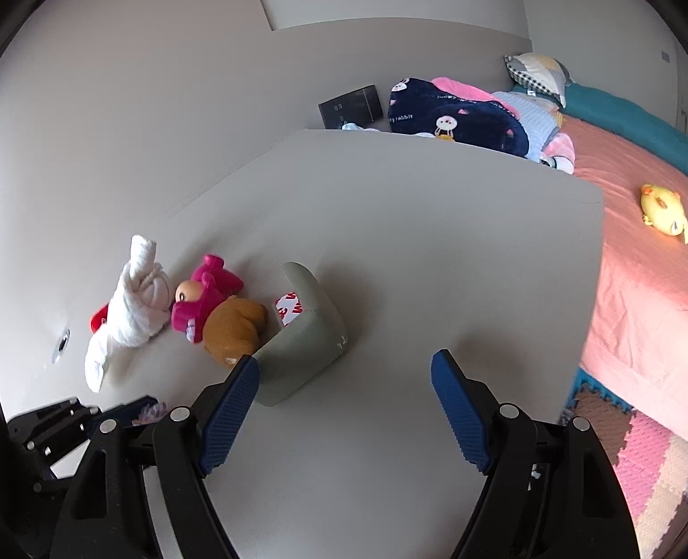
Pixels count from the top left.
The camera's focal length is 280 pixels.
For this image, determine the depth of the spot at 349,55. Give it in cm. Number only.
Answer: 44.4
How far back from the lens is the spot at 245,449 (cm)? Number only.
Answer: 12.1
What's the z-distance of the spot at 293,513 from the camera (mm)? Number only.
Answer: 94
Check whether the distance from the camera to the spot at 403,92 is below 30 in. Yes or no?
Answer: Yes
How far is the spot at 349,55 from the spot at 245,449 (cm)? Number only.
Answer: 65.3
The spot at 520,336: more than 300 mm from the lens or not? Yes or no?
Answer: No
